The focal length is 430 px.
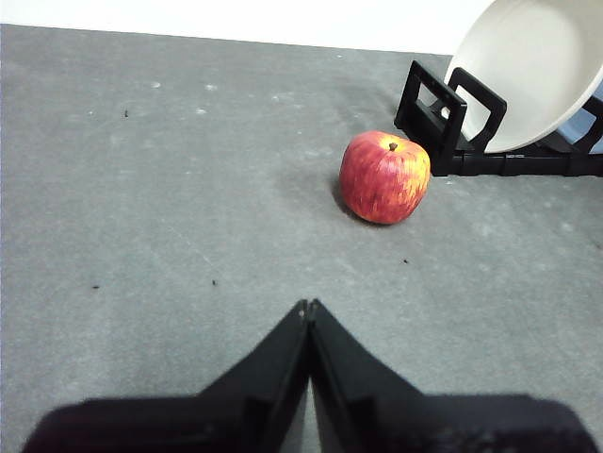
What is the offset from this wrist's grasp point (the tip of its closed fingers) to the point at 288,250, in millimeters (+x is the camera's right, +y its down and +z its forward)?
(-15, -9, 195)

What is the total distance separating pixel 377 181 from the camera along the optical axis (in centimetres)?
33.4

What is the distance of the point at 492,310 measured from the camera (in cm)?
30.6

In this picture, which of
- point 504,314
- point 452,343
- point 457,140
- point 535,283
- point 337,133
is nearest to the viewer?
point 452,343

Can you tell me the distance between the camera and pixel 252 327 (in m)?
0.268

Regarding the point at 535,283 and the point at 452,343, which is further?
the point at 535,283

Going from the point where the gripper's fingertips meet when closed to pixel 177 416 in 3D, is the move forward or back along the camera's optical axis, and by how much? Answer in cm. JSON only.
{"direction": "back", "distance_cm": 7.8}

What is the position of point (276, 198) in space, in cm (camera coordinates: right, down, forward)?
(-2.8, -2.5, 37.7)

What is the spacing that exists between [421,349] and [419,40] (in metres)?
0.671

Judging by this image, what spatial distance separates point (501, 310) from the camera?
308 millimetres

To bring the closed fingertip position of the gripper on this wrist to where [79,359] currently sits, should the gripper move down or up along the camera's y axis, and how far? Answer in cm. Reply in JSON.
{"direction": "down", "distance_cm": 4.6}

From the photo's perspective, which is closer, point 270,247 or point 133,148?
point 270,247

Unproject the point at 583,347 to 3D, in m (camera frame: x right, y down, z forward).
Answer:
(0.186, 0.082, 0.291)

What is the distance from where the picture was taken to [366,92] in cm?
60.4

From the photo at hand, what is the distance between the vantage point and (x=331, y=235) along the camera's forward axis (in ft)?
1.147

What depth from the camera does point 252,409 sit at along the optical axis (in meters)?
0.060

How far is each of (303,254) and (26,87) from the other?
38.1cm

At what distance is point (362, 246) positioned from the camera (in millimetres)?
343

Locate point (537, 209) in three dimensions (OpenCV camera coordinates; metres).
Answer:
(0.225, -0.017, 0.423)

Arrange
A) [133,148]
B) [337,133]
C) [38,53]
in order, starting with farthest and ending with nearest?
[38,53] → [337,133] → [133,148]

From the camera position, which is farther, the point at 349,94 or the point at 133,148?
the point at 349,94

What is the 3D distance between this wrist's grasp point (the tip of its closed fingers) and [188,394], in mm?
132

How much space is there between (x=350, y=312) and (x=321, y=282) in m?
0.032

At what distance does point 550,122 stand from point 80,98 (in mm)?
485

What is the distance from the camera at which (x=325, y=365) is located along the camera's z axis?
91 millimetres

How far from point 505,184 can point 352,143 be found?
0.202 m

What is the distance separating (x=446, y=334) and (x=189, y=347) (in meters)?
0.164
